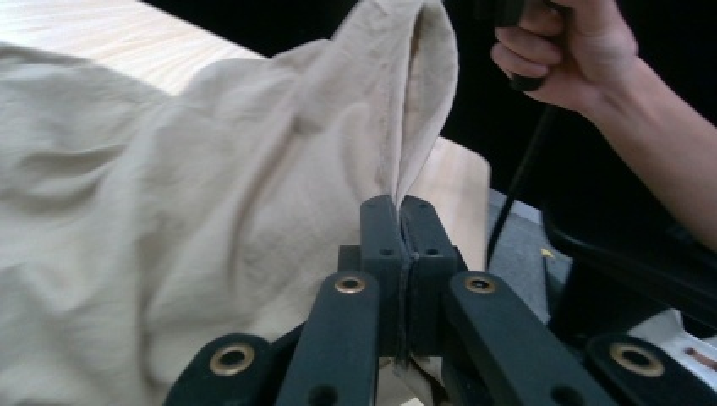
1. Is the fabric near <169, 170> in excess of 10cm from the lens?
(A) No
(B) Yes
B
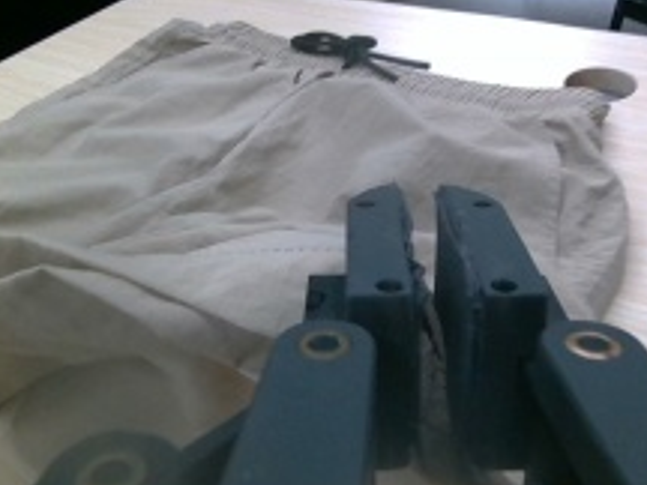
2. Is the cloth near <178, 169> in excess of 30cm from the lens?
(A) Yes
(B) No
A
